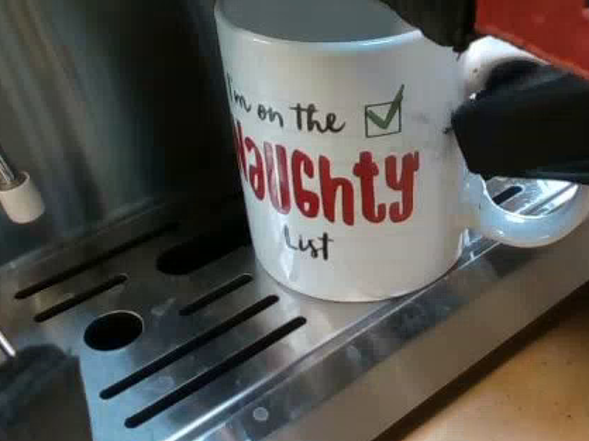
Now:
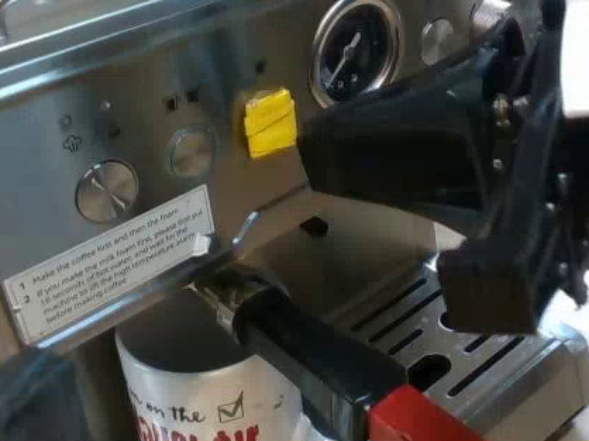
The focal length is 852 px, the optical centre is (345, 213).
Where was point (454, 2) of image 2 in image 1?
out of view
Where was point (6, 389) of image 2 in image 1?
on the gripper
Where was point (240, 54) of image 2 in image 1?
out of view
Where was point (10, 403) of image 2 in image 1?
on the gripper
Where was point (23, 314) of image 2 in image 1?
out of view
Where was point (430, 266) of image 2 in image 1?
hidden
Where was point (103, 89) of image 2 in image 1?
out of view
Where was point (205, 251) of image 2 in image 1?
out of view
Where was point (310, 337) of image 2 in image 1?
out of view
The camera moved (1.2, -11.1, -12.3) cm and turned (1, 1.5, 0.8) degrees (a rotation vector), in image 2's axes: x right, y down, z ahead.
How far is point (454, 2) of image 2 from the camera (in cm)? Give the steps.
Same point in image 1: out of view, so can't triangulate
Estimated depth: about 34.1 cm
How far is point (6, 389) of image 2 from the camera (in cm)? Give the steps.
Same point in image 1: it moves with the camera, so can't triangulate
Estimated depth: about 10.3 cm
